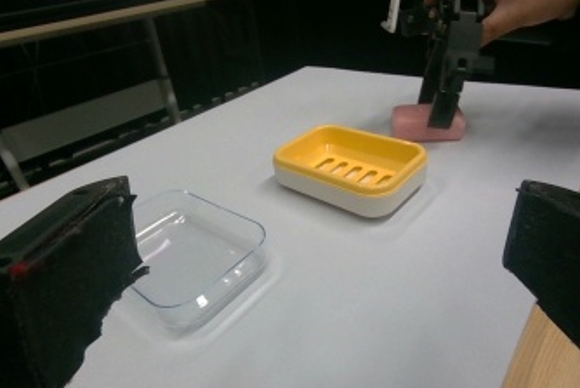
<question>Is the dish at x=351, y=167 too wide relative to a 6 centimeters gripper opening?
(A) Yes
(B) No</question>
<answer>(A) Yes</answer>
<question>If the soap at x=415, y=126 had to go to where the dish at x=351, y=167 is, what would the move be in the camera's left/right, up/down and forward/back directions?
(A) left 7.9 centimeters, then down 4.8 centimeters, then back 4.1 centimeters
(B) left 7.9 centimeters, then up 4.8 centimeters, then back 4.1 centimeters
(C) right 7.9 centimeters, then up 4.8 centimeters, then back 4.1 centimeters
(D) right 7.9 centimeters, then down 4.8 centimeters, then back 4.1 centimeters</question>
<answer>(A) left 7.9 centimeters, then down 4.8 centimeters, then back 4.1 centimeters</answer>
